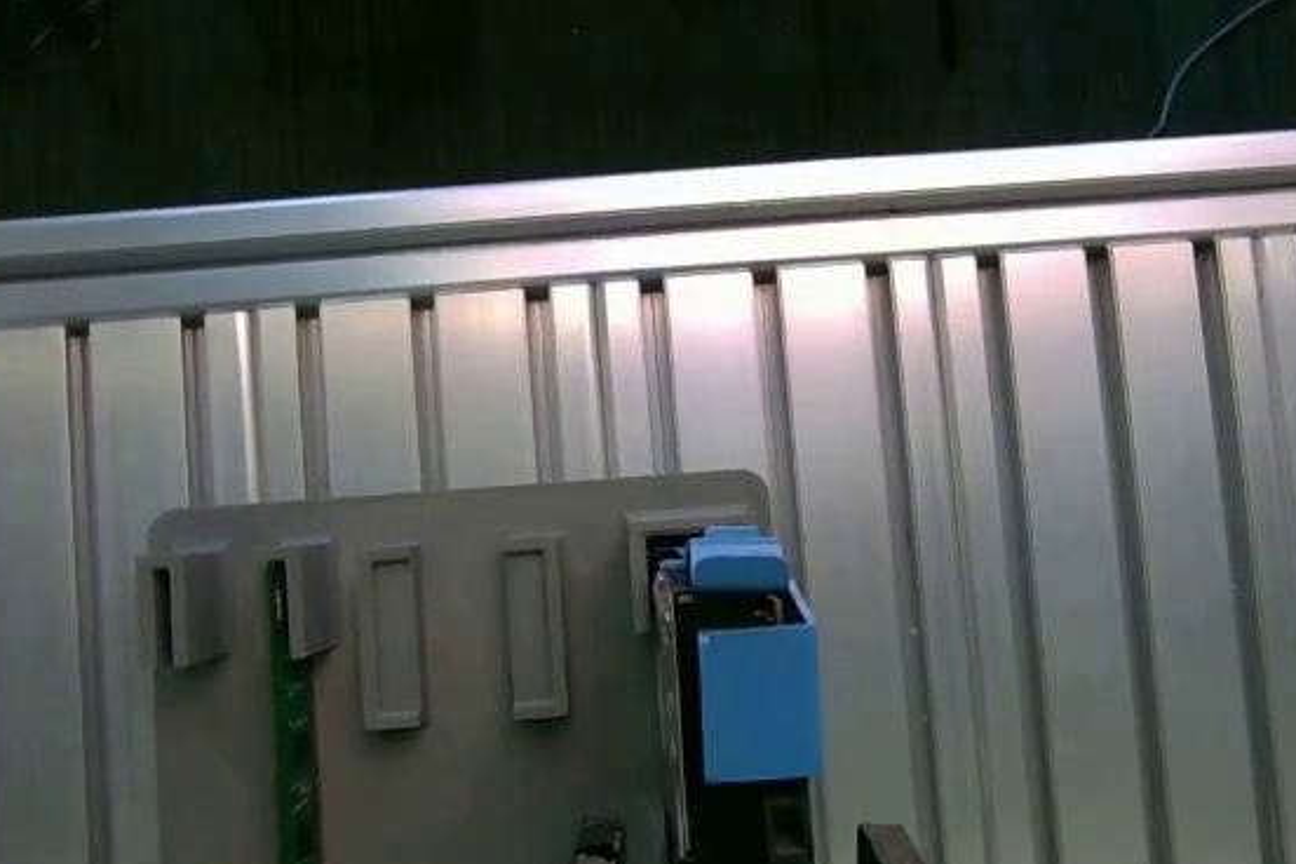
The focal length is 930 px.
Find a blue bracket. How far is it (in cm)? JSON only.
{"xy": [759, 672], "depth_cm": 15.9}
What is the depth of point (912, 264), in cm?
32.7
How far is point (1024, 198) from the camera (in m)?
0.332
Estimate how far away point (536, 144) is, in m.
1.136
